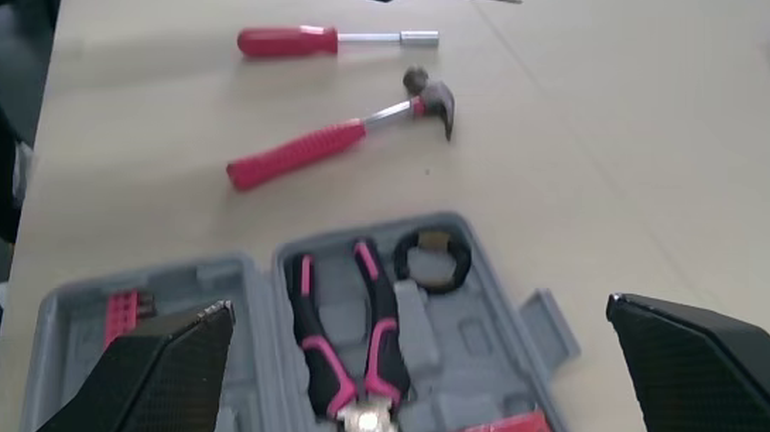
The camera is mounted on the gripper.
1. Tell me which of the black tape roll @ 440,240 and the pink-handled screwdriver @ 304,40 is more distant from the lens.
pink-handled screwdriver
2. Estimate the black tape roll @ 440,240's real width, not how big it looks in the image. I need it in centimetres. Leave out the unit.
4.4
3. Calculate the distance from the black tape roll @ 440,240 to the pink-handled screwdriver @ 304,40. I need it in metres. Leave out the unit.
0.250
